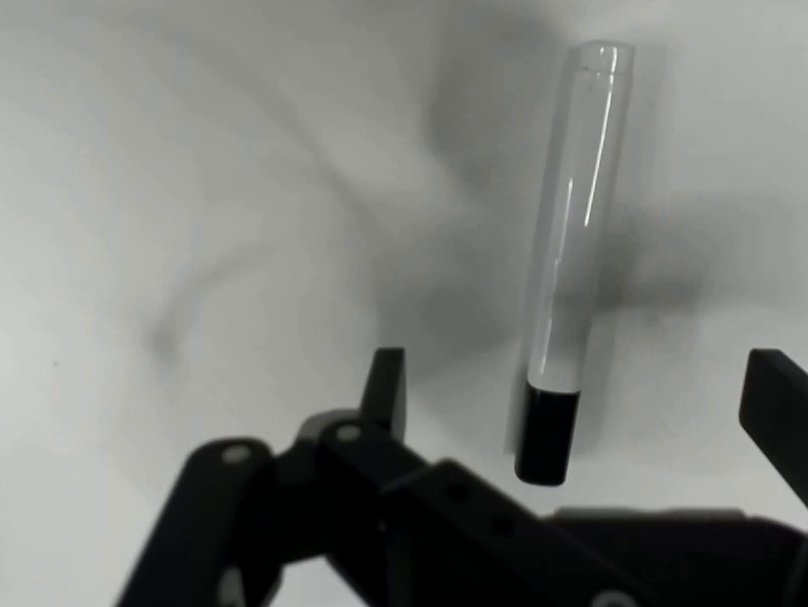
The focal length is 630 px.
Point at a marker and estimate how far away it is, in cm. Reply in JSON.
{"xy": [572, 264], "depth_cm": 20.3}
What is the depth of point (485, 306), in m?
0.217
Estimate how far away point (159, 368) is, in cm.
22.6
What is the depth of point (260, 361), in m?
0.225
